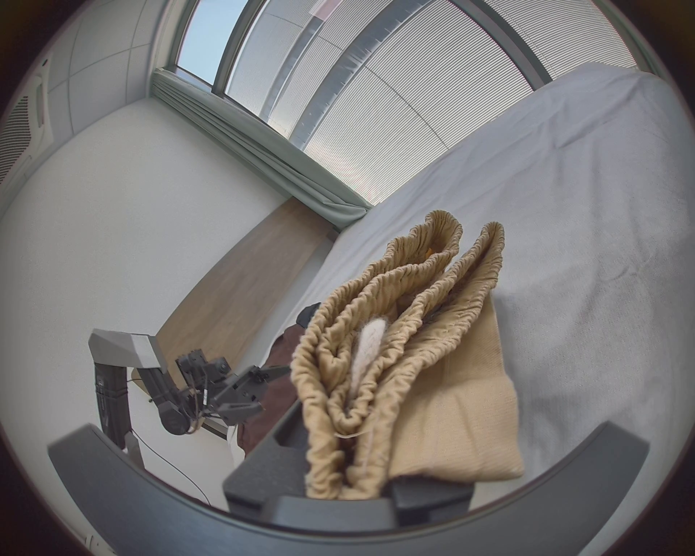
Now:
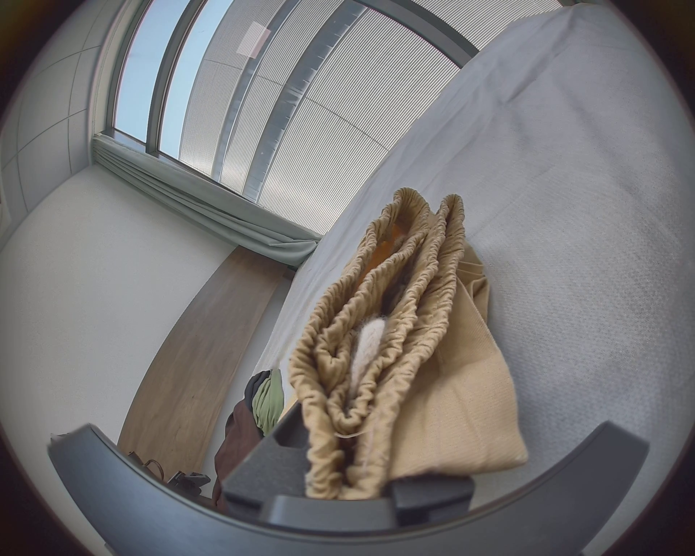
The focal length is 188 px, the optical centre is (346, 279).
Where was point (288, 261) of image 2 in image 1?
[336, 222]
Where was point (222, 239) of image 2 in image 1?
[277, 187]
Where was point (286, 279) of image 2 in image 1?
[328, 239]
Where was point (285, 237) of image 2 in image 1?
[338, 198]
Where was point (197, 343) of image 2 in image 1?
[243, 276]
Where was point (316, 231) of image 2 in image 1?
[368, 201]
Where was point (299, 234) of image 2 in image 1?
[352, 198]
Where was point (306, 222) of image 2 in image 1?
[360, 189]
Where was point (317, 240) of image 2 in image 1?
[367, 208]
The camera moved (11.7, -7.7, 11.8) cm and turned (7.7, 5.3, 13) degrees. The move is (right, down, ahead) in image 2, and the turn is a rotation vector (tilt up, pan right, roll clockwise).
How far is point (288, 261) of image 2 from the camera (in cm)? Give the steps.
In image 1: (336, 222)
Lens distortion: small
Without the rotation = (336, 222) rotated by (-7.7, -5.3, -13) degrees = (310, 254)
Shift in x = 310 - 288 = 22 px
Pixels from centre = 310 - 346 = -36 px
Depth = (focal length × move right - pixels from centre × move ahead) / shift = (188 × 11.7 - (-36) × 11.8) / 22 = (2199.6 - (-424.8)) / 22 = 2624.4 / 22 = 119.3 cm
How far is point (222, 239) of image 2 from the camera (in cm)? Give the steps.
In image 1: (277, 187)
Lens distortion: too large to triangulate
Depth ≈ 118.5 cm
